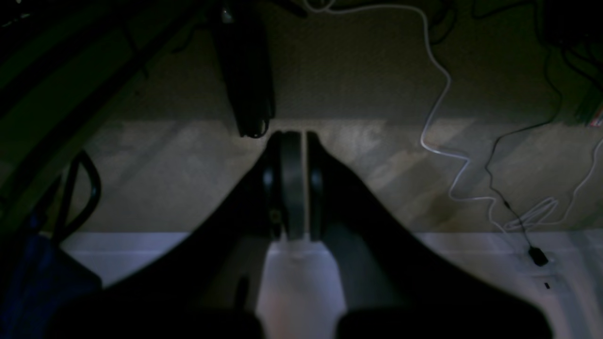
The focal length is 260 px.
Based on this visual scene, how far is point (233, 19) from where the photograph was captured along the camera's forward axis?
523 millimetres

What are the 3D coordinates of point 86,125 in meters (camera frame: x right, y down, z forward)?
(-0.130, -0.027, 0.154)

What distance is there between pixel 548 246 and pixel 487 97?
1012 mm

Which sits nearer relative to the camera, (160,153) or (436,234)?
(160,153)

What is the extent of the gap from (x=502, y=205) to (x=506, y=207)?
3.1 centimetres

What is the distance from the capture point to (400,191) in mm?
988

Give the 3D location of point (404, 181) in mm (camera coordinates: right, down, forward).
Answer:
(377, 41, 948)

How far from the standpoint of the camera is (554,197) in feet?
3.43

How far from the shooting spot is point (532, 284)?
3.744 ft

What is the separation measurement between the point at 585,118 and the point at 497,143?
0.816 feet

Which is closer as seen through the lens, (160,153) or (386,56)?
(386,56)

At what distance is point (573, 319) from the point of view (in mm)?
1083

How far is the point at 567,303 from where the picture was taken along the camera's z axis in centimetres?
111.1

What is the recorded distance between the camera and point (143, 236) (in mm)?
1204

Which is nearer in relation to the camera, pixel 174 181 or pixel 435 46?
pixel 435 46

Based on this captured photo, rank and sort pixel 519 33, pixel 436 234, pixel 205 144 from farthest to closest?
1. pixel 436 234
2. pixel 205 144
3. pixel 519 33

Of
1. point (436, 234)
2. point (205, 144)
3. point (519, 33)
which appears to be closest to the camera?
point (519, 33)

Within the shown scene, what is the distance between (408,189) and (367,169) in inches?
8.42

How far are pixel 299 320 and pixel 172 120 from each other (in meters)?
0.91

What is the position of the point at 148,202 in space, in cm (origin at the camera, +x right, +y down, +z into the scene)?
(-59.0, 12.4, 99.1)

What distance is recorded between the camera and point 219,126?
0.76m

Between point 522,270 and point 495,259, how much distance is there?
0.12m

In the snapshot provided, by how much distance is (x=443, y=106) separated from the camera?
28.66 inches
